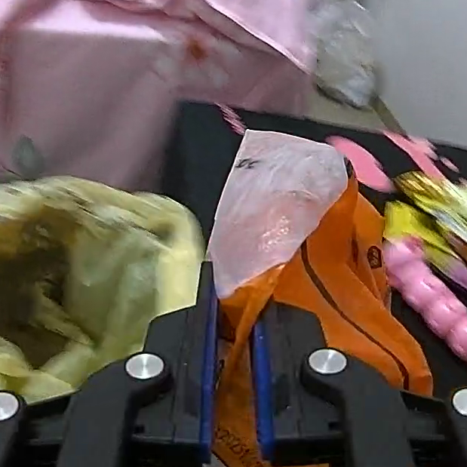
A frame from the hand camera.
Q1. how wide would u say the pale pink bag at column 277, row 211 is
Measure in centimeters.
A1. roughly 2.5 cm

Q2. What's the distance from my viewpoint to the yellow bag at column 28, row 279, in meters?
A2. I'd say 0.352 m.

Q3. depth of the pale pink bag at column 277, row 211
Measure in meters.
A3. Somewhere near 0.117 m.

